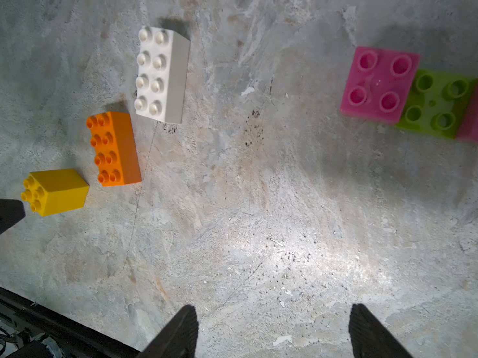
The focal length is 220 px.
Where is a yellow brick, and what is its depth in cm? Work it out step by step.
Location: (57, 190)
Edge pixels: (53, 170), (56, 212)
Span in the image = sqrt((56 - 53)^2 + (212 - 170)^2) = 42 px
Actual span: about 4.3 cm
Depth = focal length * actual span / span in the image = 220 * 4.3 / 42 = 22.5 cm
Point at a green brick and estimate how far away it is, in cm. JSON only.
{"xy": [440, 92], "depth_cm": 12.2}
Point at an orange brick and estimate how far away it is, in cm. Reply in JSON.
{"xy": [109, 126], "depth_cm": 20.1}
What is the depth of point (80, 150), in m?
0.239
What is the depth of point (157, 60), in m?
0.167
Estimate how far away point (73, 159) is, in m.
0.244
